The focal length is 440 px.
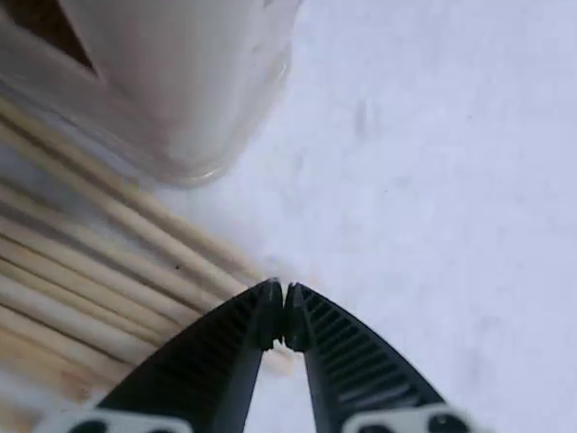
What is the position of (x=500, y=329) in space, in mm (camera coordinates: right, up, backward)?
(84, -45, -170)

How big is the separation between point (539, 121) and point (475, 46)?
4.3cm

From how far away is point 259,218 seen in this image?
16.0 cm

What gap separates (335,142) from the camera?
170 millimetres

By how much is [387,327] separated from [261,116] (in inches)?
3.64

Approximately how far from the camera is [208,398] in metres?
0.09

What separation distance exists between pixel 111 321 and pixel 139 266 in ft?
0.07

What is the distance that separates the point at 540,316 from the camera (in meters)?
0.17

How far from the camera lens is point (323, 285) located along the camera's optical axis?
161mm

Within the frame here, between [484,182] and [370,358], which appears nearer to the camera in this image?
[370,358]

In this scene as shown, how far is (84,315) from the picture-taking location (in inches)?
5.74

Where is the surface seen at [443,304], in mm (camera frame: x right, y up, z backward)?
(60, -34, -167)

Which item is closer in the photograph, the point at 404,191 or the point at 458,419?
the point at 458,419

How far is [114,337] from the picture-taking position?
0.479 ft

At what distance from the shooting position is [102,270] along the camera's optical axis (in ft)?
0.49

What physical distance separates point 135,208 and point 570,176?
179 mm

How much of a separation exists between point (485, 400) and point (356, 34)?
153 mm

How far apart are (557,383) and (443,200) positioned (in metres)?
0.09

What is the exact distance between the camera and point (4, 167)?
149 mm

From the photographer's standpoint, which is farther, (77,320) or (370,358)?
(77,320)

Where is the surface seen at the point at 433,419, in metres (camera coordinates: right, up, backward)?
(0.026, -0.036, -0.076)
